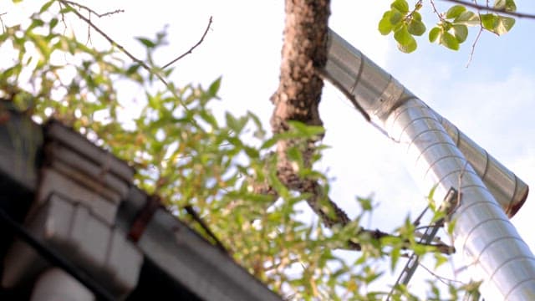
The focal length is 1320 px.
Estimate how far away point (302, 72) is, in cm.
404.0
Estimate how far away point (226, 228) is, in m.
3.337
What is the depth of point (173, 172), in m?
3.238
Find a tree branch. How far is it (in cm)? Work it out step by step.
Location: (191, 48)
Endpoints: (162, 68), (211, 24)
Size in the image = sqrt((211 - 162)**2 + (68 - 24)**2) = 66 px
Physical size ~ 19.3 cm
Depth = focal length * physical size / size in the image = 1320 * 19.3 / 66 = 386.0 cm
